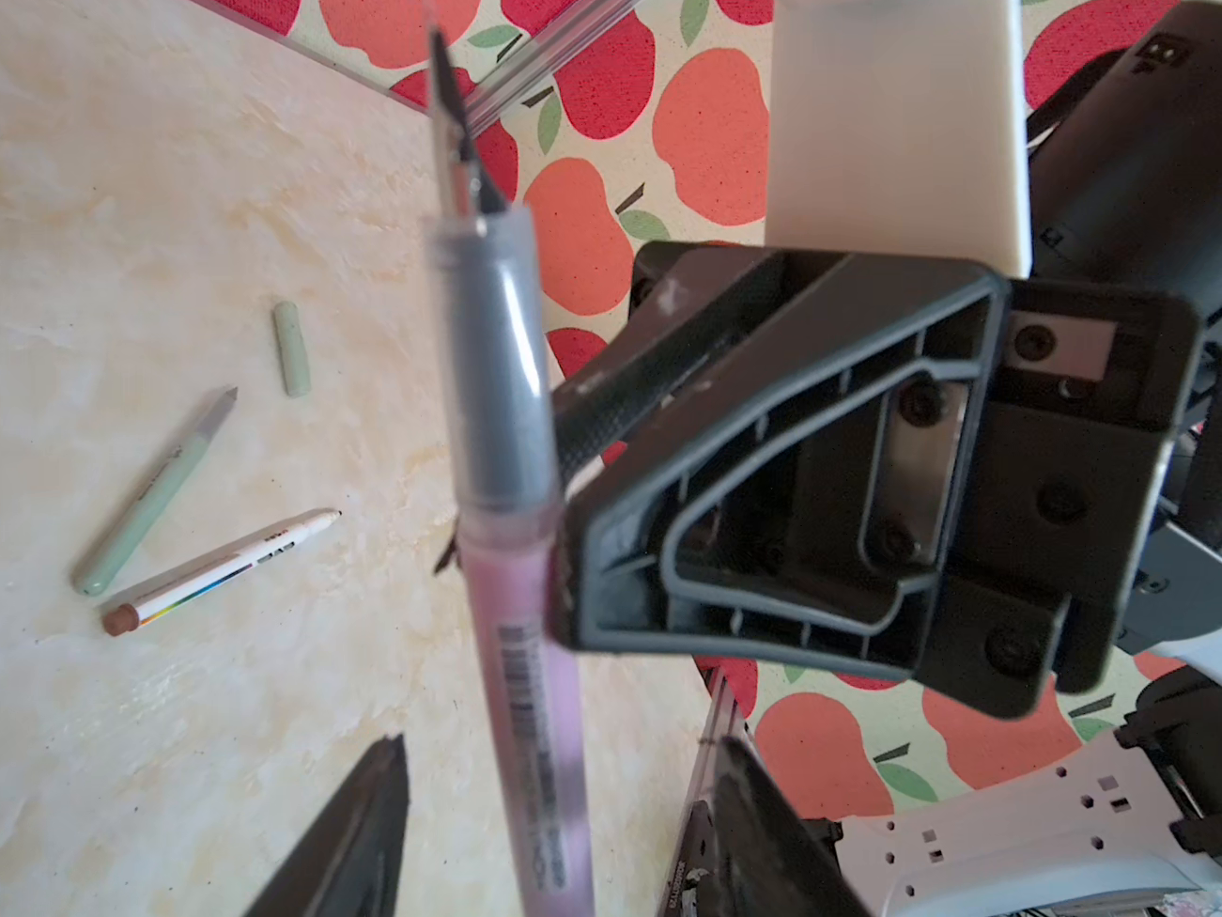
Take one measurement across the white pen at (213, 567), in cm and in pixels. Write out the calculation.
Physical size ~ 12.3 cm
Edge pixels: (103, 625), (328, 508)
Apparent size = sqrt((328 - 103)**2 + (625 - 508)**2) = 254 px
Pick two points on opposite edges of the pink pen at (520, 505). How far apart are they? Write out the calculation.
Physical size ~ 1.0 cm
Edge pixels: (460, 512), (560, 501)
Apparent size = sqrt((560 - 460)**2 + (512 - 501)**2) = 101 px
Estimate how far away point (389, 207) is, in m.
0.563
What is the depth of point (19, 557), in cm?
23.2
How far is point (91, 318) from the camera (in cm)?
29.1
